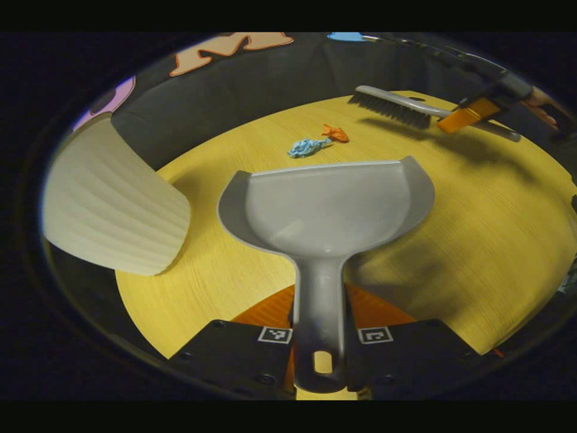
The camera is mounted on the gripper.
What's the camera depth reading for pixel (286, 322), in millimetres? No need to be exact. 90 mm
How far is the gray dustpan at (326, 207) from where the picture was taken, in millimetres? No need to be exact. 202 mm
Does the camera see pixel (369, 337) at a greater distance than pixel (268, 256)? no
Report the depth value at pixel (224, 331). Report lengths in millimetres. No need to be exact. 72 mm
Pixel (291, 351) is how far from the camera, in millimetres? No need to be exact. 60 mm
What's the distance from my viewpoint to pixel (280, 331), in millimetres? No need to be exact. 75 mm
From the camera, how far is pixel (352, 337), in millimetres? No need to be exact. 66 mm
